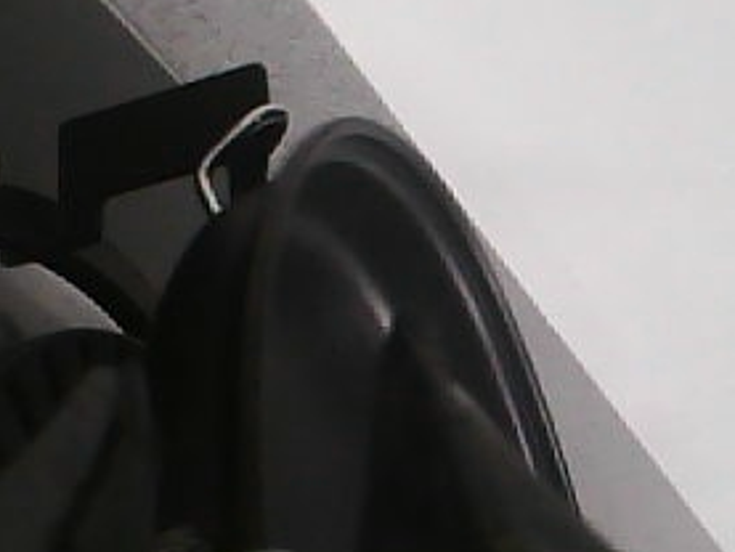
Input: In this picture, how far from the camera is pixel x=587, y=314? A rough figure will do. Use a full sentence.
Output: Looking through the camera, pixel x=587, y=314 is about 67 cm away.
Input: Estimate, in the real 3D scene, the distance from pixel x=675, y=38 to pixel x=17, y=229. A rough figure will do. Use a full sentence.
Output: Between pixel x=675, y=38 and pixel x=17, y=229, the distance is 31 cm.
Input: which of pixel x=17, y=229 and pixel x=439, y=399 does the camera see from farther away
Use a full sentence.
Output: Of pixel x=17, y=229 and pixel x=439, y=399, the more remote from the camera is pixel x=17, y=229.
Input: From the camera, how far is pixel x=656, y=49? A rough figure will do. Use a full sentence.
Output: Pixel x=656, y=49 sits 50 cm from the camera.
